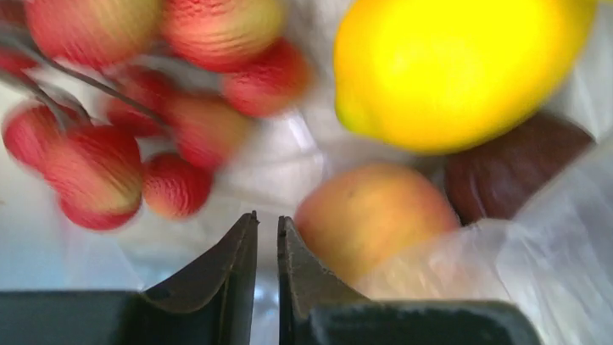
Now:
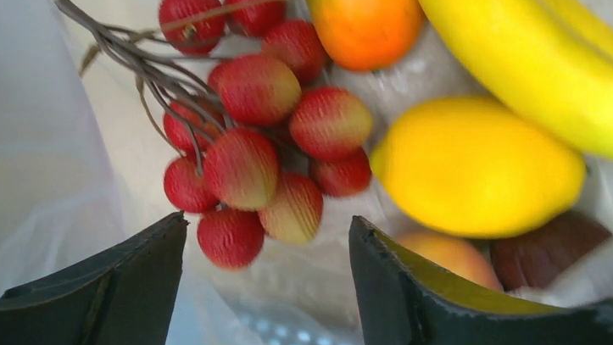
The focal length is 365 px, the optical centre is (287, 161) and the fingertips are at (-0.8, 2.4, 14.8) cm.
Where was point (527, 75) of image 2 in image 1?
out of view
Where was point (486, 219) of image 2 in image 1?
[443, 130]
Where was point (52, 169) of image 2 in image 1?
out of view
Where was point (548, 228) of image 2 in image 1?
[512, 137]
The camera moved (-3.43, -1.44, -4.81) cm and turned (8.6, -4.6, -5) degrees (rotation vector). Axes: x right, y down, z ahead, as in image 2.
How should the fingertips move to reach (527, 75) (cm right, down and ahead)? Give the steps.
In image 1: out of view, so can't triangulate
Depth by eye: about 13.8 cm
Right of the camera = (x - centre x) * depth / focal length = (527 - 287) * 13.8 / 365 = 9.1 cm
Down from the camera = (y - centre y) * depth / focal length = (75 - 161) * 13.8 / 365 = -3.3 cm
From the fingertips = (right, down, depth) - fingertips = (9.1, -3.3, 13.8) - (-0.8, 2.4, 14.8) = (9.9, -5.7, -1.0) cm
Is that point where the fingertips would close? no
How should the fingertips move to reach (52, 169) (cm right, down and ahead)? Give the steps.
In image 1: out of view, so can't triangulate
Depth by eye: about 32.4 cm
Right of the camera = (x - centre x) * depth / focal length = (52 - 287) * 32.4 / 365 = -20.9 cm
Down from the camera = (y - centre y) * depth / focal length = (169 - 161) * 32.4 / 365 = 0.7 cm
From the fingertips = (right, down, depth) - fingertips = (-20.9, 0.7, 32.4) - (-0.8, 2.4, 14.8) = (-20.1, -1.7, 17.6) cm
Is that point where the fingertips would close? no
